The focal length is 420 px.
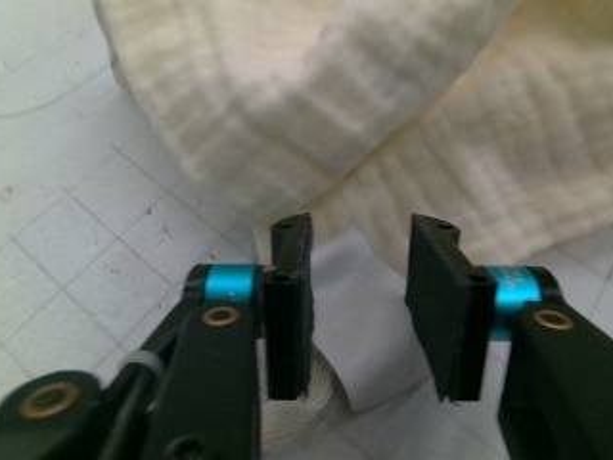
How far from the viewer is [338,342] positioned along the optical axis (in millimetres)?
87

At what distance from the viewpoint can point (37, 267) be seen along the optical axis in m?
0.120

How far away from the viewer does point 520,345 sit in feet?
0.215

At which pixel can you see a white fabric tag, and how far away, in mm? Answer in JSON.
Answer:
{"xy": [349, 324], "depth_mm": 88}

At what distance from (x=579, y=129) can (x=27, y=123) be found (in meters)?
0.172

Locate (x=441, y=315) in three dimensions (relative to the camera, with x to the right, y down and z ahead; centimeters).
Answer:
(2.4, 1.5, 7.5)

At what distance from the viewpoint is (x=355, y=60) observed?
3.41 inches

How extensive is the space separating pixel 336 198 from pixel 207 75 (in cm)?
4.1

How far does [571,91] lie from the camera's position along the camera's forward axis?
10.9 cm

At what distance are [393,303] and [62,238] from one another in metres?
0.098

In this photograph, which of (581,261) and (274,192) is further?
(581,261)

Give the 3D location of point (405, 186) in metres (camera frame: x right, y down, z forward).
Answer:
(0.026, -0.011, 0.108)

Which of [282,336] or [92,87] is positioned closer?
[282,336]

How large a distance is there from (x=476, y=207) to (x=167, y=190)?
0.299ft

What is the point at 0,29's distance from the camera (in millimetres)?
161

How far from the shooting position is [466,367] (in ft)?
0.227

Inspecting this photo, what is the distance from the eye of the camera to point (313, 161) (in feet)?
0.323

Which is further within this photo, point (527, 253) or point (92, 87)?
point (92, 87)
